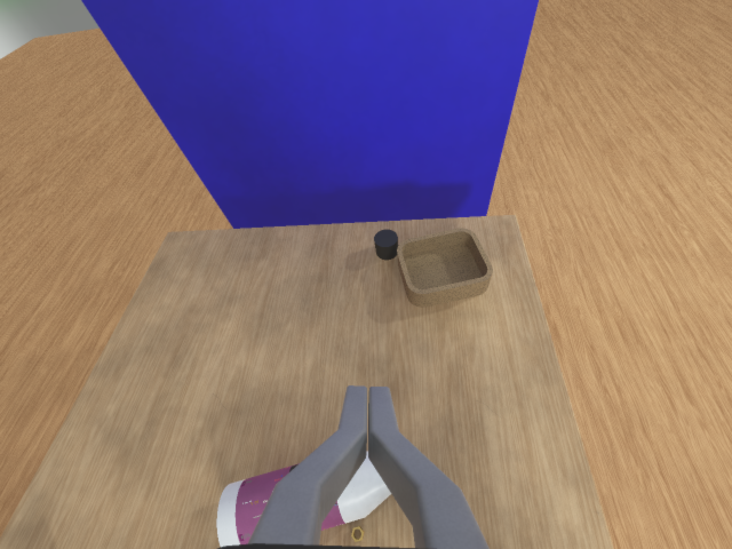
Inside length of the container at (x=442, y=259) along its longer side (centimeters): 9 cm
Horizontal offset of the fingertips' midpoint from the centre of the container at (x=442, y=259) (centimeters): 22 cm
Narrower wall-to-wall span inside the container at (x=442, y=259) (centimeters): 8 cm
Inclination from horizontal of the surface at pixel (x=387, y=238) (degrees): 0°
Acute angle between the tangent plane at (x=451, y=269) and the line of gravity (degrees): 90°
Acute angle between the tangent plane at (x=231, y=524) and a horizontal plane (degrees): 13°
